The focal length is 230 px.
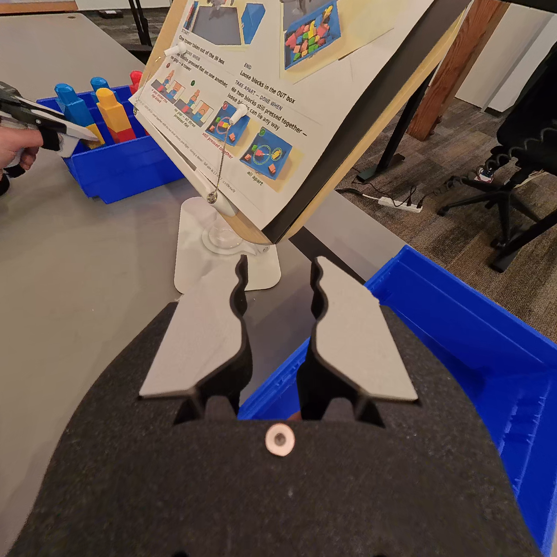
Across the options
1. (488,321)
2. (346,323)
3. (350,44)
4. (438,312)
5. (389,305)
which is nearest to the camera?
(346,323)

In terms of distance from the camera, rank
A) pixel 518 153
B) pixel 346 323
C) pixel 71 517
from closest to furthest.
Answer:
1. pixel 71 517
2. pixel 346 323
3. pixel 518 153

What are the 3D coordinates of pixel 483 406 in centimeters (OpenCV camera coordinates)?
(25.7, 16.1, 29.4)

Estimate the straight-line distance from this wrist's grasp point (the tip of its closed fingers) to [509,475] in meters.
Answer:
0.29

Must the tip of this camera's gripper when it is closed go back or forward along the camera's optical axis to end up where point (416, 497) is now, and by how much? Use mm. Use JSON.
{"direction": "back", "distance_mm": 101}

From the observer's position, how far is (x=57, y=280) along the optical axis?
1.146ft

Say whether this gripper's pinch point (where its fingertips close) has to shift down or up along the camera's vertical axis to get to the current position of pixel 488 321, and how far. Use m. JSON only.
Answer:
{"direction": "down", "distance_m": 0.062}

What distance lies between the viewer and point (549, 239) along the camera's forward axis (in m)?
1.61

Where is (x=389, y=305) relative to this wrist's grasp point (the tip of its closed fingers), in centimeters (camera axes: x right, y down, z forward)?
(17.8, 5.3, 23.5)

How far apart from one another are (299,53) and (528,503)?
41.1 cm

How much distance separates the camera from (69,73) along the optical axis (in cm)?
81.9

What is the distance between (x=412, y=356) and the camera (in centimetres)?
7.2

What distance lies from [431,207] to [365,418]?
2.03m

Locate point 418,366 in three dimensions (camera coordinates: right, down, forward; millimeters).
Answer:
(41, 26, 69)

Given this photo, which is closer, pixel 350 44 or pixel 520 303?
pixel 350 44

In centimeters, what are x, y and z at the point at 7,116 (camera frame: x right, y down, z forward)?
(-40.3, -24.0, 34.7)

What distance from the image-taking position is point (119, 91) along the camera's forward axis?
492 millimetres

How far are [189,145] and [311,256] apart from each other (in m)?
0.25

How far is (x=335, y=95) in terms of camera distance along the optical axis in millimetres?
176

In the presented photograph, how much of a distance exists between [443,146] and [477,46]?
0.68 m

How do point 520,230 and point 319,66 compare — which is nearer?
point 319,66

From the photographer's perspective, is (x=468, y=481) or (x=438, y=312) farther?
(x=438, y=312)

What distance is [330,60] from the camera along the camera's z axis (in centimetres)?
18.1

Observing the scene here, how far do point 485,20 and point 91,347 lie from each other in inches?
109.20

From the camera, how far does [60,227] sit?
1.327 feet

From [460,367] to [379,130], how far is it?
33.7 cm

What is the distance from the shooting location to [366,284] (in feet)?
0.88
